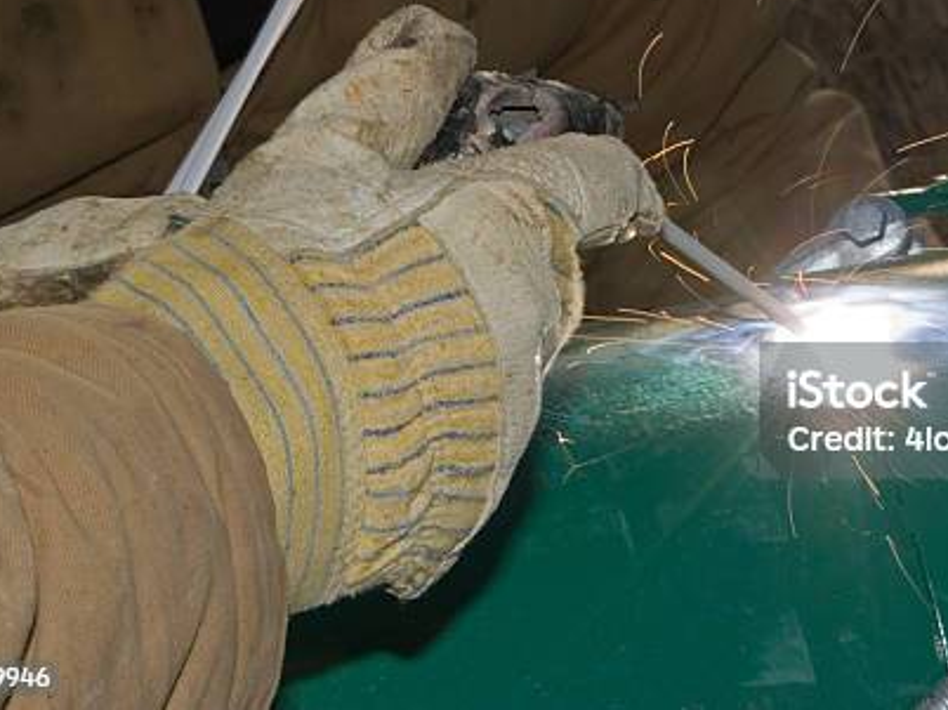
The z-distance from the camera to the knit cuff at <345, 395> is 1070 mm.
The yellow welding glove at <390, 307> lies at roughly 1083 mm from the camera.
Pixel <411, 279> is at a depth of 1090 mm.
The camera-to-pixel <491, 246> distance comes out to 1108 mm.
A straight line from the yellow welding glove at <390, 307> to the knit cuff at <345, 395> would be 35 mm long.
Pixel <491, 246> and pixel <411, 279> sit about 34 mm from each other.
